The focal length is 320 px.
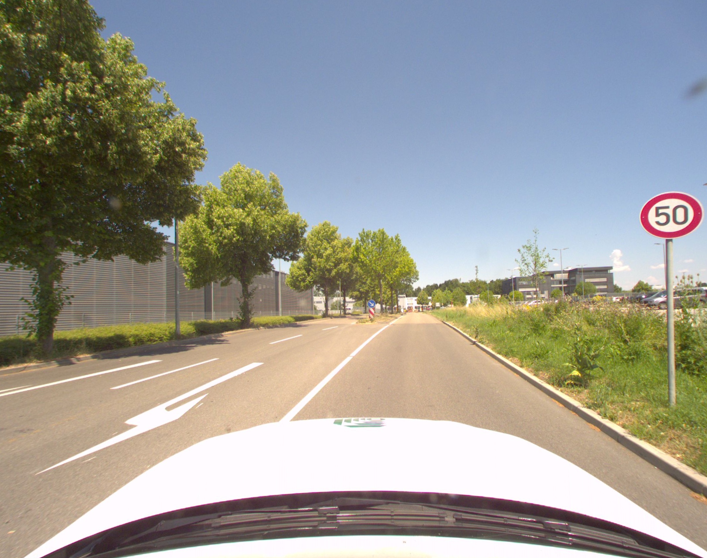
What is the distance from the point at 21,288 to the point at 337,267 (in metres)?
22.7

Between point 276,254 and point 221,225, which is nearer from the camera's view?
point 221,225

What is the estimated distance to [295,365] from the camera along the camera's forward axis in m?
7.17

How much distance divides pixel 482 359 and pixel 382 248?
22.6 metres

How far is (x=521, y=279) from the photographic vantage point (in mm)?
16182

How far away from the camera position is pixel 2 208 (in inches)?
301

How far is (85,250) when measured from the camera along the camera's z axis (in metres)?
10.9

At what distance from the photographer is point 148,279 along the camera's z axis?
26181 mm

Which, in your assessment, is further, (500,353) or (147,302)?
(147,302)

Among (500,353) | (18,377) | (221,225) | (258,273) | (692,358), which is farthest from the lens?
(258,273)

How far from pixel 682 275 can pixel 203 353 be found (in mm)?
12615

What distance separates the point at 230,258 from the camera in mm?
17324

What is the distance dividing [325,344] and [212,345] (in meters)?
3.93

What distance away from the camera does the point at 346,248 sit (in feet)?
110

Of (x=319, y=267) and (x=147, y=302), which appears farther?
(x=319, y=267)

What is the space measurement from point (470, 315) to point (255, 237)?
14.7 meters

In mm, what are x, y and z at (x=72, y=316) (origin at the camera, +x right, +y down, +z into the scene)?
(-18999, 2521, 21520)

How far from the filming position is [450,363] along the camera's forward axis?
769 centimetres

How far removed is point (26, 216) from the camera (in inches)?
336

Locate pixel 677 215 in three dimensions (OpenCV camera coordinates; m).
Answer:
(4.06, -0.77, 4.02)

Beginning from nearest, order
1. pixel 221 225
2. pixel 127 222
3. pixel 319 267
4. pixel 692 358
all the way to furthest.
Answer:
pixel 692 358
pixel 127 222
pixel 221 225
pixel 319 267

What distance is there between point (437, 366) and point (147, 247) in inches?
433

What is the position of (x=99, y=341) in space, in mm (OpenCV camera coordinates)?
(-10659, 2614, 13263)
